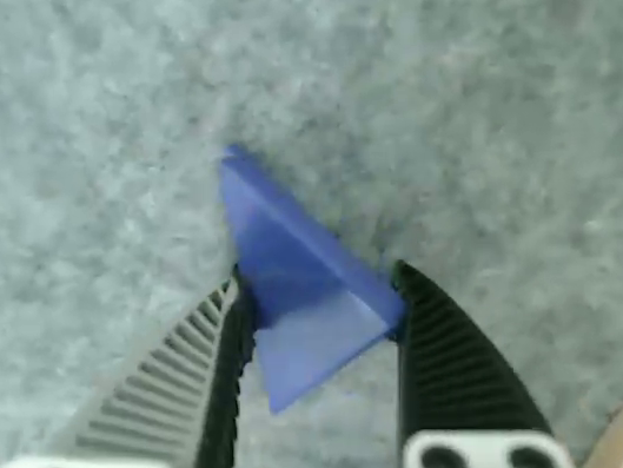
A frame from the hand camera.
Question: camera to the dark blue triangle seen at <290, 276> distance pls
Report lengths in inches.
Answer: Around 4.3 inches

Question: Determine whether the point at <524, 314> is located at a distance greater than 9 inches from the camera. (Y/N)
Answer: N

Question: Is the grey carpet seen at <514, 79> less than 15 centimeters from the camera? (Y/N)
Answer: Y

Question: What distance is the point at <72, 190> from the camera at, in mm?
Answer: Around 107 millimeters

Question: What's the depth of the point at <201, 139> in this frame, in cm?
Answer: Around 10.3 centimeters

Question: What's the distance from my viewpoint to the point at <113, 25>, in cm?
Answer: Around 9.3 centimeters

